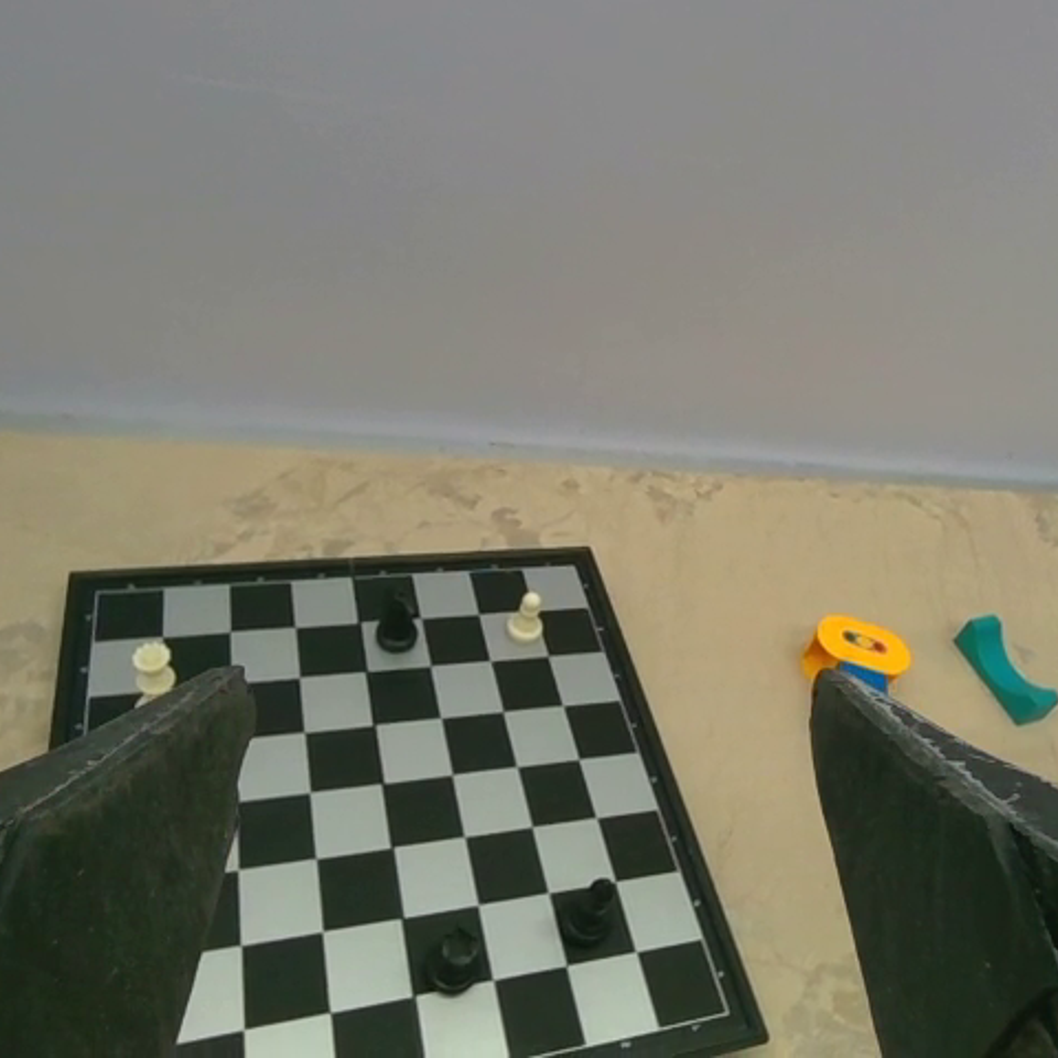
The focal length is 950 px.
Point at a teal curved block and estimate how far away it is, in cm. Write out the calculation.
Pixel: (1030, 699)
Endpoints: (968, 622), (1043, 717)
Size in the image = √((1043 - 968)² + (717 - 622)²) = 121 px
True size ≈ 7.9 cm
Depth = focal length · true size / size in the image = 950 · 7.9 / 121 = 62.0 cm
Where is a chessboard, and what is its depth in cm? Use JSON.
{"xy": [459, 787], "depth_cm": 49.1}
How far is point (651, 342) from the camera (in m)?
0.699
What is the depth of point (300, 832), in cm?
45.7
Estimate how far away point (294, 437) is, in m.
0.689
